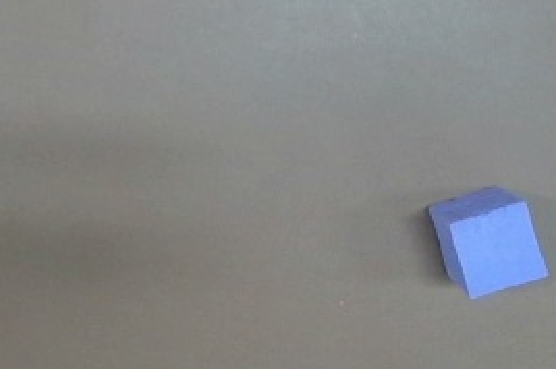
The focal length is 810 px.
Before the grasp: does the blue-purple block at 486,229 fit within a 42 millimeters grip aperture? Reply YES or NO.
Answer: NO.
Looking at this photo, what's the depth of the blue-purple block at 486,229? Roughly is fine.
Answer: 58 centimeters.
